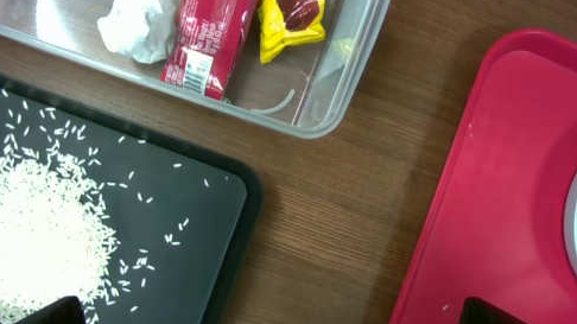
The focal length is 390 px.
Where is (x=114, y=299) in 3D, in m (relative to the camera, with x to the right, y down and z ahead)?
(-0.132, 0.104, 0.282)

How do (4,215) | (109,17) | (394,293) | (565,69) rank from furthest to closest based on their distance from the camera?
1. (565,69)
2. (394,293)
3. (4,215)
4. (109,17)

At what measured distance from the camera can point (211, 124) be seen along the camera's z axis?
29.9 cm

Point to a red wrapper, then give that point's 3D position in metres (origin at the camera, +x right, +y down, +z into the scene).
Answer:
(210, 25), at (-0.052, -0.090, 0.258)

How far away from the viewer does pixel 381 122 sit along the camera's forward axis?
319 mm

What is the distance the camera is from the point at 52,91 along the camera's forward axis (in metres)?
0.281

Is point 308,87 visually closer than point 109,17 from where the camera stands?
No

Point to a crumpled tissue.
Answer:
(143, 13)

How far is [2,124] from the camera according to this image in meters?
0.274

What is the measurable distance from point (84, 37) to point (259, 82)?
0.135m

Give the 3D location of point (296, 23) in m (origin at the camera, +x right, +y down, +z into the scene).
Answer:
(0.005, -0.097, 0.276)

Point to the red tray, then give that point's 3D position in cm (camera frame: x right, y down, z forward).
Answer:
[488, 203], at (16.9, 3.5, 32.9)

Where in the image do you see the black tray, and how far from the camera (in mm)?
(191,239), 291 mm

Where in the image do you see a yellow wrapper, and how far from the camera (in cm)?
[292,8], 27.0 cm

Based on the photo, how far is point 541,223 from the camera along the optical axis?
1.102 feet

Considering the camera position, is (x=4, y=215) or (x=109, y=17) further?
(x=4, y=215)

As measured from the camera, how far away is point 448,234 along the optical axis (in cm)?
32.3

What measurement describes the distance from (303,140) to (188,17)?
123mm

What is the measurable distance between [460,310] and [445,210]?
0.282 feet

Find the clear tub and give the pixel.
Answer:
[334, 96]

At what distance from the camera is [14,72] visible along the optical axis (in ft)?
0.916

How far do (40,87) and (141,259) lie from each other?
14.9 cm

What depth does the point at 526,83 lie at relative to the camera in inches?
13.20
